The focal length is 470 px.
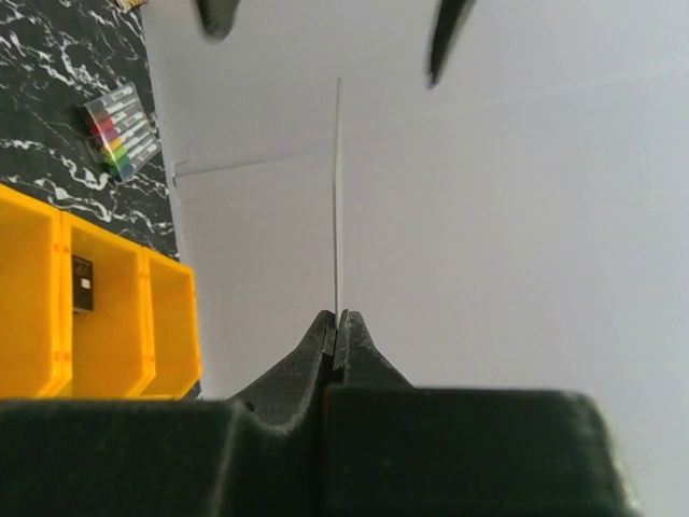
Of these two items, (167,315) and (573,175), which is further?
(573,175)

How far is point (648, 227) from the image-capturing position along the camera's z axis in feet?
2.230

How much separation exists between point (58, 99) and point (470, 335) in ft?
2.080

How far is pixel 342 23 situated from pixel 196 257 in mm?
457

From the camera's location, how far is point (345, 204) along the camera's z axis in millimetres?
762

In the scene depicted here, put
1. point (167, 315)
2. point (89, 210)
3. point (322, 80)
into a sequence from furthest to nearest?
point (322, 80) → point (167, 315) → point (89, 210)

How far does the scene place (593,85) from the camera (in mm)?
692

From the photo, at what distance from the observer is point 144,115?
71.4cm

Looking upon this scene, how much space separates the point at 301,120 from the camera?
776 millimetres

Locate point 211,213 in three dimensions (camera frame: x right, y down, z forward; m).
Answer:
(-0.220, -0.074, 0.785)

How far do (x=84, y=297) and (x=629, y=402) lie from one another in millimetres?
748

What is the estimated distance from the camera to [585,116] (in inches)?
27.39

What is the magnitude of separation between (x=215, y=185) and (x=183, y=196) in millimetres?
57

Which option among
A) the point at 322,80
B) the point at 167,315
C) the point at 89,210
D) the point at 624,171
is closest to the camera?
the point at 89,210

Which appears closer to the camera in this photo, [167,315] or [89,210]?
[89,210]

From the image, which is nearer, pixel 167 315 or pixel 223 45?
pixel 167 315

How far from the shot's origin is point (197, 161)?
0.790m

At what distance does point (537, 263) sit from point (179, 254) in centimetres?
57.0

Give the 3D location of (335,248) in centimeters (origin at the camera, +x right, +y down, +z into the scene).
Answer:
(-1.4, -1.7, 76.6)

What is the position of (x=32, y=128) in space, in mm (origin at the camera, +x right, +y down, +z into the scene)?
(-322, -134, 492)

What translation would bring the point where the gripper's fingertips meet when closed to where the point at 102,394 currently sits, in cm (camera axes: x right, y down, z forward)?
(-23.8, 11.6, 32.0)

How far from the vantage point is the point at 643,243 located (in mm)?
681

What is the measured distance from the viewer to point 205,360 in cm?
78.0

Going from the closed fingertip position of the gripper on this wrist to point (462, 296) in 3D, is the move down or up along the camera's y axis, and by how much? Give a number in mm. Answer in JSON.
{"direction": "down", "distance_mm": 41}

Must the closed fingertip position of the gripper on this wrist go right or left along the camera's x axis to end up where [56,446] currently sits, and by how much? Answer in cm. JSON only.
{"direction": "left", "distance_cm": 1.7}

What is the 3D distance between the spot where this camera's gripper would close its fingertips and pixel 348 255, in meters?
0.610

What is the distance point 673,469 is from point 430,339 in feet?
1.344
